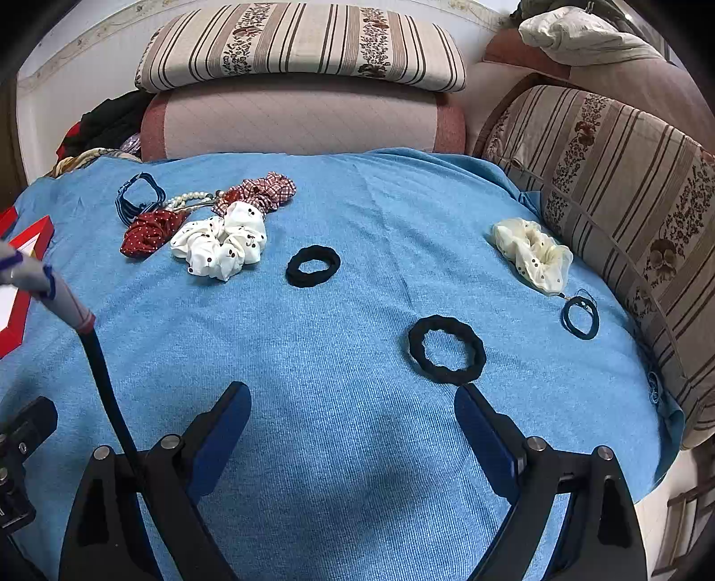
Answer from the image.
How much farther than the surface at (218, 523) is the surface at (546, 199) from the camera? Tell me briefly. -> It's 12.1 inches farther away.
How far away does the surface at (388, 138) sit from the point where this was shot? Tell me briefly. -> The camera is 20.2 inches from the surface at (388, 138).
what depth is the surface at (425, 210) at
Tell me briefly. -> The surface at (425, 210) sits about 13.4 inches away.
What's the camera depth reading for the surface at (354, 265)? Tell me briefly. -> Close to 9.9 inches.
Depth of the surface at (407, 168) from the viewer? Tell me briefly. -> Somewhere near 18.1 inches.
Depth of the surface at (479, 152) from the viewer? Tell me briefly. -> The camera is 21.7 inches from the surface at (479, 152).
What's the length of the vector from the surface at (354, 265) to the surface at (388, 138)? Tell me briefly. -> About 16.9 inches.
